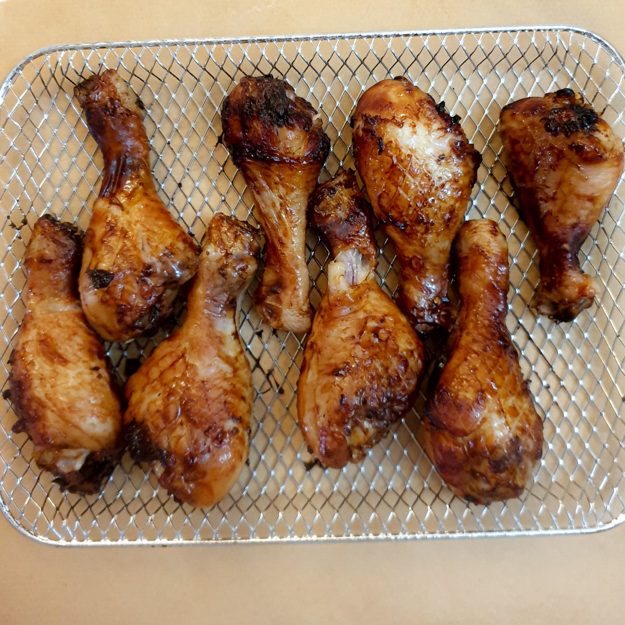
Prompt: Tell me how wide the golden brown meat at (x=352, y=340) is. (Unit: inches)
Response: 1.9 inches

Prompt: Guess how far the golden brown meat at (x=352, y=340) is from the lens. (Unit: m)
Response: 0.288 meters

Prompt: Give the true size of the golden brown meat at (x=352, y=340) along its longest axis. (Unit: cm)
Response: 12.6 centimeters

